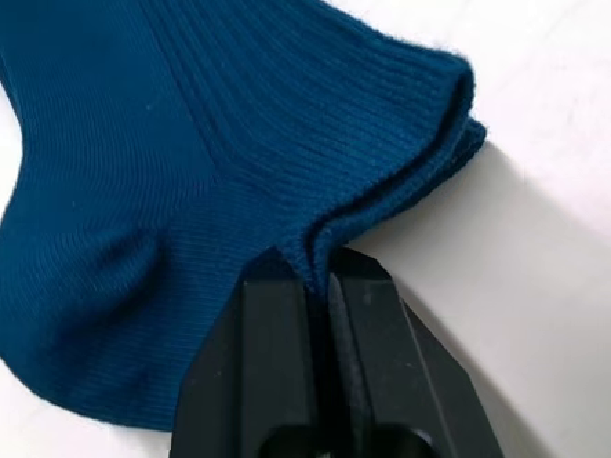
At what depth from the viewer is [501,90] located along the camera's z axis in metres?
0.104

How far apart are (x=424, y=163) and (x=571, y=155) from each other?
0.091 ft

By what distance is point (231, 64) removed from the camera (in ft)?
0.381

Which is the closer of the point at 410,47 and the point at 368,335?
the point at 368,335

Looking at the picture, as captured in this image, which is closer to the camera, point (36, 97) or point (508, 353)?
point (508, 353)

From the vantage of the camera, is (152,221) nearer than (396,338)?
No

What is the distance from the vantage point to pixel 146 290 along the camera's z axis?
0.100 m

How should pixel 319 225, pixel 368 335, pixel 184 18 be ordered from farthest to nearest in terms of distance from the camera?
pixel 184 18 > pixel 319 225 > pixel 368 335

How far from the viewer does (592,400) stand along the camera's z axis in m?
0.089

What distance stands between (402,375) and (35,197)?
0.304 feet

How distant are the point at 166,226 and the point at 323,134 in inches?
1.40

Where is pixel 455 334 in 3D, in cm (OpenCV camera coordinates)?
(2.5, 1.8, 9.4)

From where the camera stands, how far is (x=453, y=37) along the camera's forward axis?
10.9 cm

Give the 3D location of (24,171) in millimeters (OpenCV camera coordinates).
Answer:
(-67, -13, 122)

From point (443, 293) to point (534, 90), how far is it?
42 mm

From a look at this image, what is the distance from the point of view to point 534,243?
3.80 inches

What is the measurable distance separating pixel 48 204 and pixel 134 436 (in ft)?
0.172

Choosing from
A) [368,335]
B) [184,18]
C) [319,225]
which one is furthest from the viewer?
[184,18]

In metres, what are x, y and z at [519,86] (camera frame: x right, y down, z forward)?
(0.040, -0.027, 0.104)

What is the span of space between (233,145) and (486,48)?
2.10 inches

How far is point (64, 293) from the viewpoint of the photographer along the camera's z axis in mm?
98

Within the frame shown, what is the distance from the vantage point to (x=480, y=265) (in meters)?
0.096

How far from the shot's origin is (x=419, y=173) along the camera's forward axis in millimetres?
93
